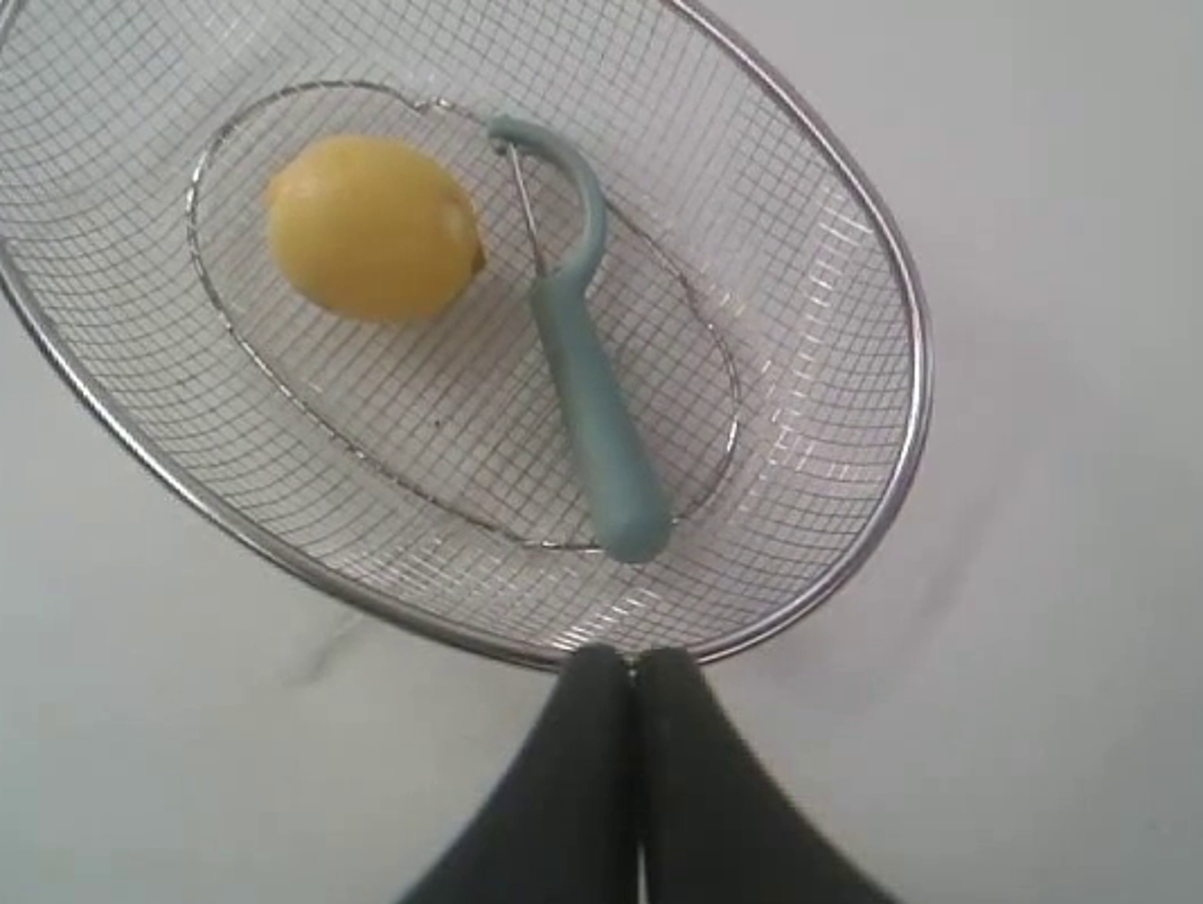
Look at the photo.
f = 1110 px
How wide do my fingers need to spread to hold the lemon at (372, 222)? ~6.2 centimetres
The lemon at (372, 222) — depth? ~32.7 centimetres
